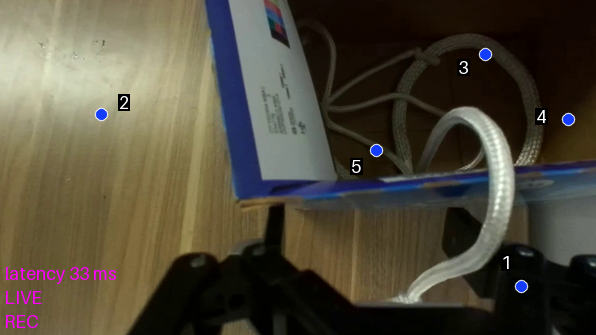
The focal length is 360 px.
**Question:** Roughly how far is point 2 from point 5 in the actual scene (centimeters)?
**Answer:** Estimated: 28.0 cm.

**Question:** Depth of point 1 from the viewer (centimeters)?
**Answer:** Estimated at 9.3 cm.

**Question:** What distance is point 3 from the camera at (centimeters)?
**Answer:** Approximately 35.7 cm.

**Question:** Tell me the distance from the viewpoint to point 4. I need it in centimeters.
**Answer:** About 30.0 cm.

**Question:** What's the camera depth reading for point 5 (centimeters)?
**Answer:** Its depth is about 35.1 cm.

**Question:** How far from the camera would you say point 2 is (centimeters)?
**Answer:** Somewhere near 37.2 cm.

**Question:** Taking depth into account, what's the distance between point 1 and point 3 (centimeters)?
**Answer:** Somewhere around 32.5 cm.

